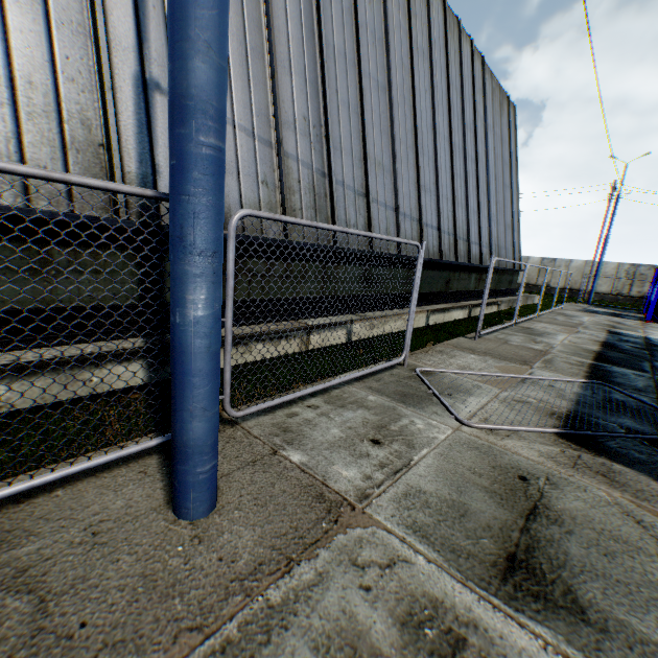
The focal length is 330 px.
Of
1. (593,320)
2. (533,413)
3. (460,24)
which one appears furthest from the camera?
(593,320)

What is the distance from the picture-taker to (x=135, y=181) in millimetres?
4604

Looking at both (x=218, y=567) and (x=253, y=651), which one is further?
(x=218, y=567)

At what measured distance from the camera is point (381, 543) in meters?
2.25

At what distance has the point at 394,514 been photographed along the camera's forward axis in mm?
2515

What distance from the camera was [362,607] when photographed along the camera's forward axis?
5.98 ft

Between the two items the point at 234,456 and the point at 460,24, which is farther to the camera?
the point at 460,24

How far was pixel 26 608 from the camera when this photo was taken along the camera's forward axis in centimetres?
166

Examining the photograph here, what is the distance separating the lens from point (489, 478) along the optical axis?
306cm

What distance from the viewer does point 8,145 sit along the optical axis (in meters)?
3.67

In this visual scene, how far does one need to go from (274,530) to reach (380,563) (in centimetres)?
73

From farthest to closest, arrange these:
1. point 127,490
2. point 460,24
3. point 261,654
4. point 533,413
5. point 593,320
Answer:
point 593,320 > point 460,24 > point 533,413 > point 127,490 > point 261,654

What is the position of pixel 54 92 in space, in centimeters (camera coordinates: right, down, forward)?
(-325, -280, 397)

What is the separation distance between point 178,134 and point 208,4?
0.62m

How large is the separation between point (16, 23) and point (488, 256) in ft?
54.3

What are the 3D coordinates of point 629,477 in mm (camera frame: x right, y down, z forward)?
(2959, 1468, 3291)

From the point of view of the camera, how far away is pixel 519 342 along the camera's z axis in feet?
30.3

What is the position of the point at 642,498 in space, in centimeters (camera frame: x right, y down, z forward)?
(281, 152, 299)

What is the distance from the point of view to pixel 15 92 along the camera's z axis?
371cm

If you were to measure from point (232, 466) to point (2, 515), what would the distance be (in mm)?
1475

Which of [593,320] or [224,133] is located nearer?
[224,133]

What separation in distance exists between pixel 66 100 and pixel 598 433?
7.63 metres

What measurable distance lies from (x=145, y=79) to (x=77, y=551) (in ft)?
18.6
